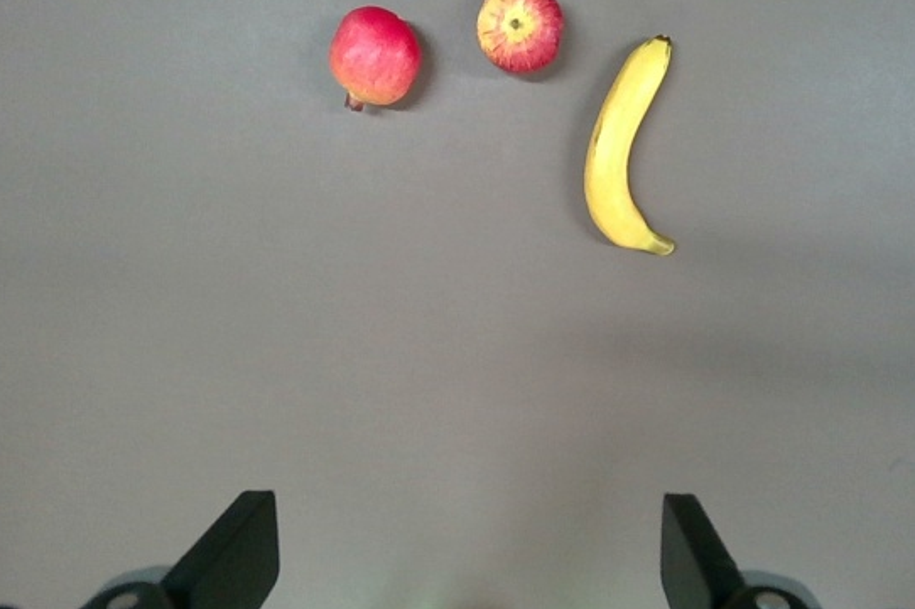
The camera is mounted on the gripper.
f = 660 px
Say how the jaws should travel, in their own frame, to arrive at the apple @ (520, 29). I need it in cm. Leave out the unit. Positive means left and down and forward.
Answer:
-1.8, -23.2, 38.5
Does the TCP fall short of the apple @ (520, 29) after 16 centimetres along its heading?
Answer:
yes
